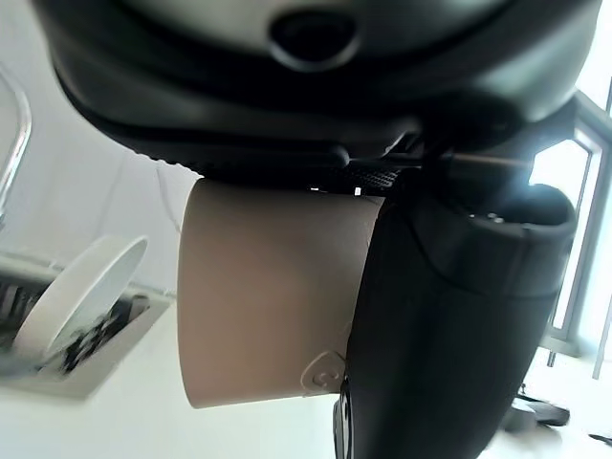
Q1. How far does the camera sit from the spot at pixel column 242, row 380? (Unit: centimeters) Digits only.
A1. 8.5

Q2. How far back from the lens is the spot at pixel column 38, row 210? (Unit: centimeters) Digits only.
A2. 55.1

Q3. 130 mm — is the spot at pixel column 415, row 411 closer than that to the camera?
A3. Yes.

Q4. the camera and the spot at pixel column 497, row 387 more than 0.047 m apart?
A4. Yes.

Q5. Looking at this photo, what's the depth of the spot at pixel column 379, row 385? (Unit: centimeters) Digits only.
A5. 6.9

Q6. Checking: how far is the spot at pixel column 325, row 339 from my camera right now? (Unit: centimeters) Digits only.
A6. 8.5

